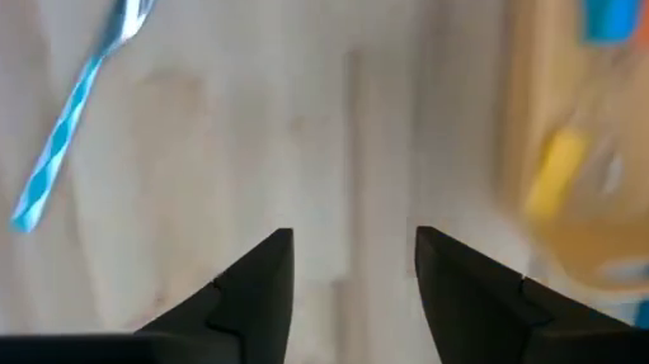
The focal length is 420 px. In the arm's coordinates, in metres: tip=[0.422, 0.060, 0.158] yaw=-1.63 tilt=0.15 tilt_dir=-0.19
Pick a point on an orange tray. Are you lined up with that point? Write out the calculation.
Orange tray: at (579, 225)
Where the gripper would land: (333, 152)
Offset right in the picture ≈ 0.159 m
Offset up in the picture ≈ -0.045 m
Picture right, in the arm's axes = (cos(yaw), sin(yaw)) = (cos(-1.63), sin(-1.63)) = (-0.059, -0.998)
Picture up, in the arm's axes = (-sin(yaw), cos(yaw)) = (0.998, -0.059)
Move = offset right * picture right + offset up * picture up = 0.159 * (-0.059, -0.998) + (-0.045) * (0.998, -0.059) = (-0.054, -0.156) m
New position = tip + move = (0.422, 0.060) + (-0.054, -0.156) = (0.368, -0.096) m
Distance to move = sqrt((-0.054)^2 + (-0.156)^2) = 0.165 m
Lined up (within 0.02 m)? 0.165 >= 0.02, so no
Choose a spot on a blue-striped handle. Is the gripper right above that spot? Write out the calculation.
Blue-striped handle: at (78, 110)
Where the gripper would land: (333, 152)
Offset right in the picture ≈ -0.158 m
Offset up in the picture ≈ 0.028 m
Picture right, in the arm's axes = (cos(yaw), sin(yaw)) = (cos(-1.63), sin(-1.63)) = (-0.059, -0.998)
Picture up, in the arm's axes = (-sin(yaw), cos(yaw)) = (0.998, -0.059)
Move = offset right * picture right + offset up * picture up = -0.158 * (-0.059, -0.998) + 0.028 * (0.998, -0.059) = (0.037, 0.156) m
New position = tip + move = (0.422, 0.060) + (0.037, 0.156) = (0.459, 0.216) m
Distance to move = sqrt(0.037^2 + 0.156^2) = 0.160 m
Lined up (within 0.02 m)? 0.160 >= 0.02, so no
